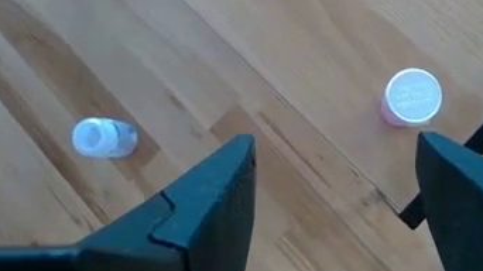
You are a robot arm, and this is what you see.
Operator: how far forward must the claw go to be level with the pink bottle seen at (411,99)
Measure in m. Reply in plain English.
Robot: The along-axis distance from the fingertips to the pink bottle seen at (411,99) works out to 0.105 m.
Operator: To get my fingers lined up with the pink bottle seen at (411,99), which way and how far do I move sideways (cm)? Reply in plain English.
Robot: Laterally, the pink bottle seen at (411,99) lies away from the gripper tips by 4.3 cm right.
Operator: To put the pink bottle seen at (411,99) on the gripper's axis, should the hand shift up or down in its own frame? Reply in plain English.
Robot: To aim directly at the pink bottle seen at (411,99), the end effector must shift, in its own frame, down.
